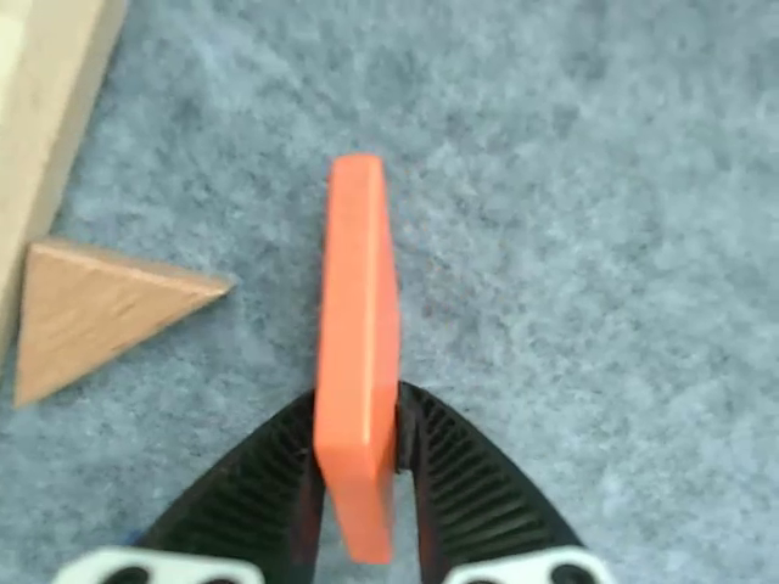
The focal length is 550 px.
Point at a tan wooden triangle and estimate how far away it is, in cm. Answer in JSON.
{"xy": [91, 313], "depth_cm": 12.2}
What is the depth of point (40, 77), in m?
0.109
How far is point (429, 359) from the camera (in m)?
0.138
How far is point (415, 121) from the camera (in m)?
0.128
